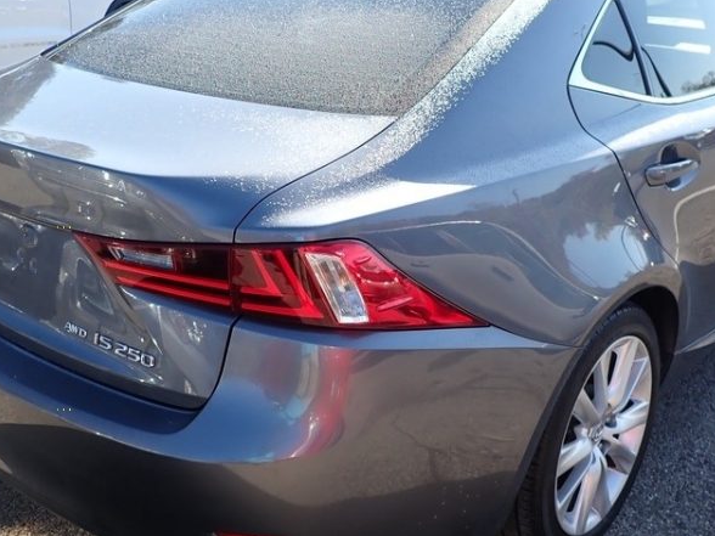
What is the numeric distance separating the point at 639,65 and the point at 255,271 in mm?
1386

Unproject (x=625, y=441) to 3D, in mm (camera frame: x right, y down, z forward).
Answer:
(724, 469, 2574)

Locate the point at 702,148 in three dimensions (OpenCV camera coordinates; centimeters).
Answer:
(96, -33, 262)

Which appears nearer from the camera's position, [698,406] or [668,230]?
[668,230]

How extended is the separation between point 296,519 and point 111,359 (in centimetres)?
49

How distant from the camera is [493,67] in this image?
7.15 ft

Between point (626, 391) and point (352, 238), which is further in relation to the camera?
point (626, 391)

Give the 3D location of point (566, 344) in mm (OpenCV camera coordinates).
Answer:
(458, 168, 2092)

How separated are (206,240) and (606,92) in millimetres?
1170

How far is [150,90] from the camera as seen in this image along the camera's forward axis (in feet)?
7.60

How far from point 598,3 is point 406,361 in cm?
121

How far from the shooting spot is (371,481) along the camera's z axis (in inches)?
72.8

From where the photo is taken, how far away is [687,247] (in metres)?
2.59

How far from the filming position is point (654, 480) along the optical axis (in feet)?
9.31

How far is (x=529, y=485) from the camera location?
2.22m

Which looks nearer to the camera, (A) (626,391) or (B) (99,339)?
(B) (99,339)

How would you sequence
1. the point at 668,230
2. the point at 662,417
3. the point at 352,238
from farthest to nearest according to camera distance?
the point at 662,417, the point at 668,230, the point at 352,238

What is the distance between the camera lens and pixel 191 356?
182cm

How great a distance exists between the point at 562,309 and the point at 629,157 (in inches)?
19.4

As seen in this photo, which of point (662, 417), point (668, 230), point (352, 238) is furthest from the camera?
point (662, 417)

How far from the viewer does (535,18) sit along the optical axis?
2.32 metres

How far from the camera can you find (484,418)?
197 centimetres

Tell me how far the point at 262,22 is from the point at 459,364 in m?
1.21
